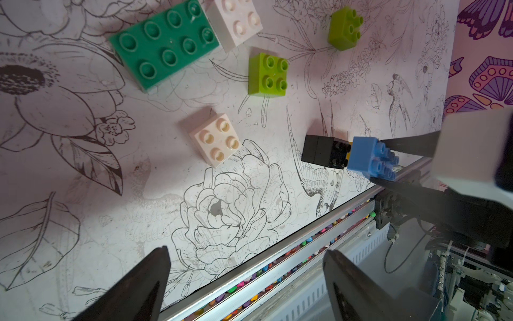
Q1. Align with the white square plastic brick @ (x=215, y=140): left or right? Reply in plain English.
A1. Aligning the TCP with the white square plastic brick @ (x=215, y=140) requires a shift to the left.

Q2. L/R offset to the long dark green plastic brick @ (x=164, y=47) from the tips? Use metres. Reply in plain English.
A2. To line the gripper up with the long dark green plastic brick @ (x=164, y=47), it needs to move 0.055 metres left.

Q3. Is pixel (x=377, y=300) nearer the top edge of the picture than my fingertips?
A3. No.

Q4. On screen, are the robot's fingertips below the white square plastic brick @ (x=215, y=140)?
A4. Yes.

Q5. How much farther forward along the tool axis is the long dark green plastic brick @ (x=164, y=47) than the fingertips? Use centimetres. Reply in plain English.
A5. Looking down the gripper's axis, the fingertips are behind the long dark green plastic brick @ (x=164, y=47) by 7.3 centimetres.

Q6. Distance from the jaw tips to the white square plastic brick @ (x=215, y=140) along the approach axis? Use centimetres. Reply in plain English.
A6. The approach-axis offset between the TCP and the white square plastic brick @ (x=215, y=140) is 7.0 centimetres.

